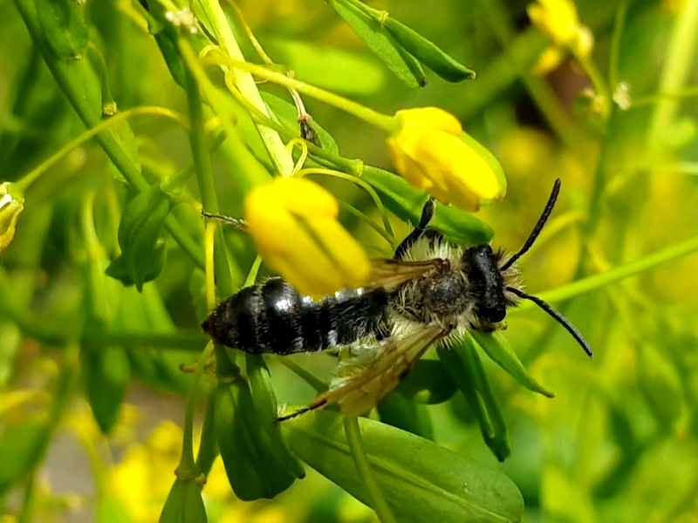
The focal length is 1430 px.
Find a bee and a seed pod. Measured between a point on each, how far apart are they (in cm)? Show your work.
Bee: at (385, 310), depth ≈ 5.1 cm
Seed pod: at (246, 444), depth ≈ 4.4 cm
Offset across the image ≈ 0.6 cm
Depth offset = 5.1 - 4.4 = 0.7 cm
Straight-line distance = √(offset across the image² + depth offset²) = √(0.6² + 0.7²) = 0.9 cm
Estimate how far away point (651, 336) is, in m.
0.06
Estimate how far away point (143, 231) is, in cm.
4.4
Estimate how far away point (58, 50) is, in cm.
4.4
